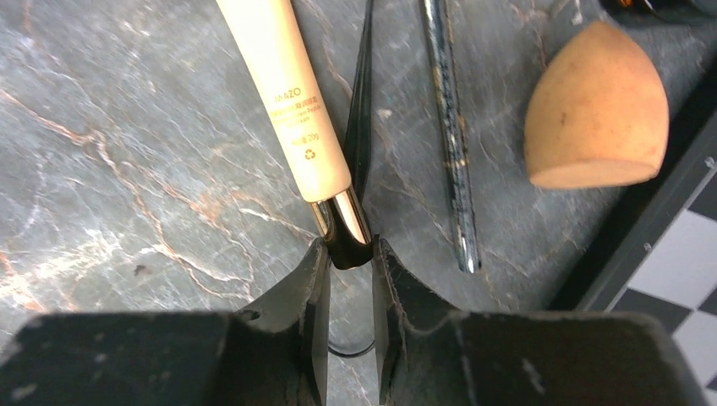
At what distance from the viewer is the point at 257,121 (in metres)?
0.13

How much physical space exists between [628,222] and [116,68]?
195 mm

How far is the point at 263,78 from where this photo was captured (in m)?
0.12

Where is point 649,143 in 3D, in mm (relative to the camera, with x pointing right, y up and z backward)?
(84, 17, -104)

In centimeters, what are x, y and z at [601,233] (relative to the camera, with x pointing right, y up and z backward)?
(10.5, -1.2, -15.6)

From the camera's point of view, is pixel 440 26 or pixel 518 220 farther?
pixel 518 220

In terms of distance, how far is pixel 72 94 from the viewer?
4.95 inches

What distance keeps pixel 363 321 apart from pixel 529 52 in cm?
13.0

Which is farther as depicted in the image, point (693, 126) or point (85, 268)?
point (85, 268)

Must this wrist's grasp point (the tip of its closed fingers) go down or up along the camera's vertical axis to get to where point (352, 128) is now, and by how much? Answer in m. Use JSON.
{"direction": "up", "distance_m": 0.044}

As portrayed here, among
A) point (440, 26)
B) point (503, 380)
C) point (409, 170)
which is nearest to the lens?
point (503, 380)

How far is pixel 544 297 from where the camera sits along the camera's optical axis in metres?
0.17

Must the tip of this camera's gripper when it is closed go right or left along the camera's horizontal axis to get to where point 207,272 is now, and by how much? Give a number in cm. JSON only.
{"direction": "left", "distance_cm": 6.2}

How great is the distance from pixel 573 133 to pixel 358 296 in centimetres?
10.5

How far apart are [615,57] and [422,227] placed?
0.09 metres

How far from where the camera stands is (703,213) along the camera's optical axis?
135 millimetres

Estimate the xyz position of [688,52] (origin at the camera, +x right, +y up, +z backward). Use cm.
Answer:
(12.1, 5.5, -13.2)

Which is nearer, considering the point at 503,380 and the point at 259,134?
the point at 503,380

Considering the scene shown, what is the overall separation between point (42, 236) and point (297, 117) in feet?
0.39

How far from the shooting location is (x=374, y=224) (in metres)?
0.15

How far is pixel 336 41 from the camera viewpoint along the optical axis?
12.4 centimetres

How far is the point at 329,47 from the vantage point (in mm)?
125

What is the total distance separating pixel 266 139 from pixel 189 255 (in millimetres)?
60

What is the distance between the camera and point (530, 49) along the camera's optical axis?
0.423ft

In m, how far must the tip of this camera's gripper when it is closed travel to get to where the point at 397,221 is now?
0.02

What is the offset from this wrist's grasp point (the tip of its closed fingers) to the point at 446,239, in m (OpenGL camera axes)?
(0.040, 0.002, -0.006)

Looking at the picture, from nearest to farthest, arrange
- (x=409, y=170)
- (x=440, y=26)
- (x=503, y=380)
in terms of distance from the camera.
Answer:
(x=503, y=380) → (x=440, y=26) → (x=409, y=170)
